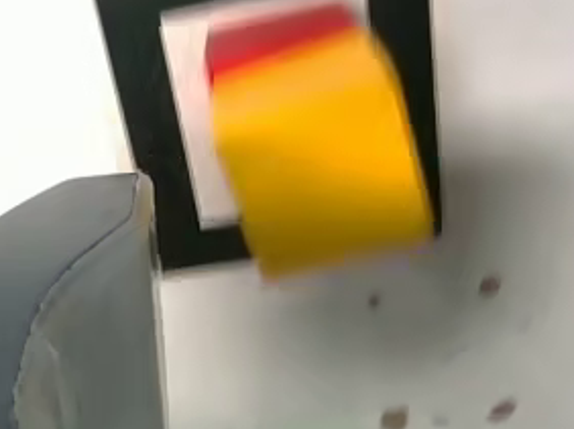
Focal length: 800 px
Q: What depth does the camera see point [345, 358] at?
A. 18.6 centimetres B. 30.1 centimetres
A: B
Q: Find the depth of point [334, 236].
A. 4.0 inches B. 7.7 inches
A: B
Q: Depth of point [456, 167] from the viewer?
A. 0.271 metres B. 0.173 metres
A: A
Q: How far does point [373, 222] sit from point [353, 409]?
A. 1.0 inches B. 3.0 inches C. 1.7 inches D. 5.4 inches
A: D
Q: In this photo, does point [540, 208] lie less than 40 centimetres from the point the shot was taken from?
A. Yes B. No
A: A
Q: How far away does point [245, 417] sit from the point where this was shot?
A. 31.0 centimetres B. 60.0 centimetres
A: A
